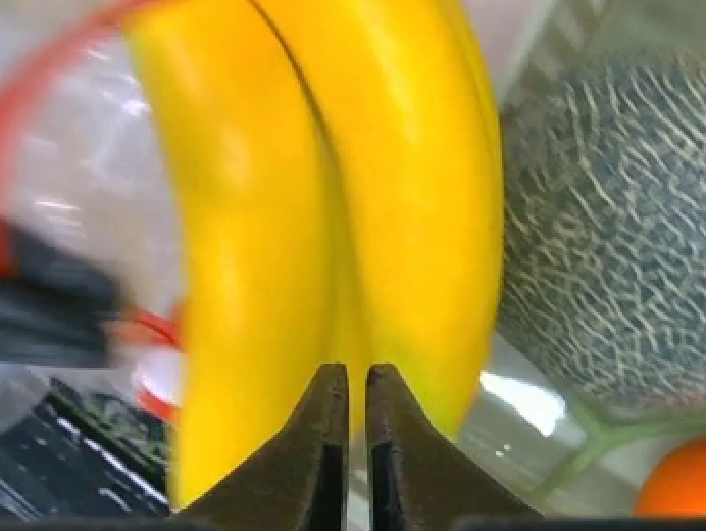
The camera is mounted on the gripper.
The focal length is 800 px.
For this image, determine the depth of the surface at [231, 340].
Roughly 16.9 cm
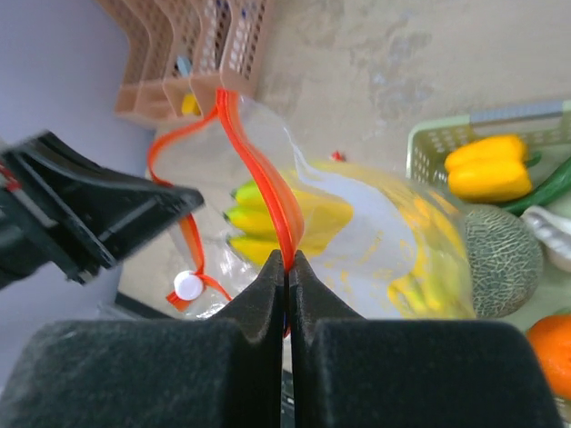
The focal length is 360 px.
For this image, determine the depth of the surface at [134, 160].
Roughly 85.8 cm
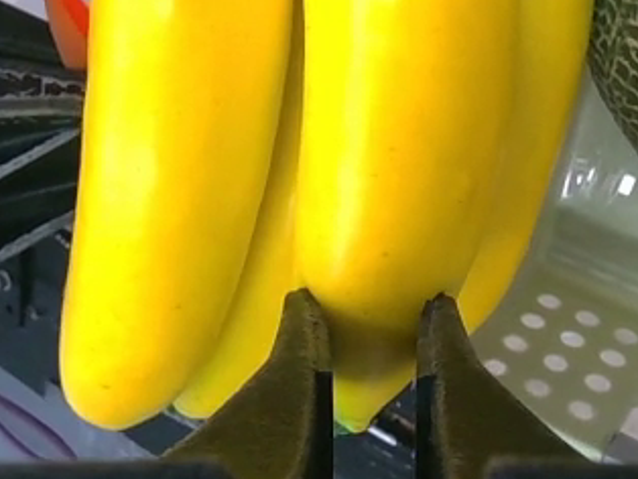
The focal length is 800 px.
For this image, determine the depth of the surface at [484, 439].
Roughly 8.0 cm
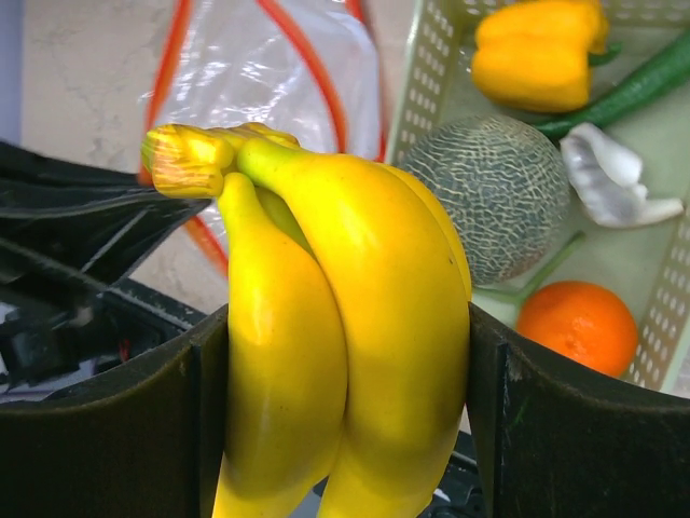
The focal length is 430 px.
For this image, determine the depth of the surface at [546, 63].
Roughly 26.6 cm
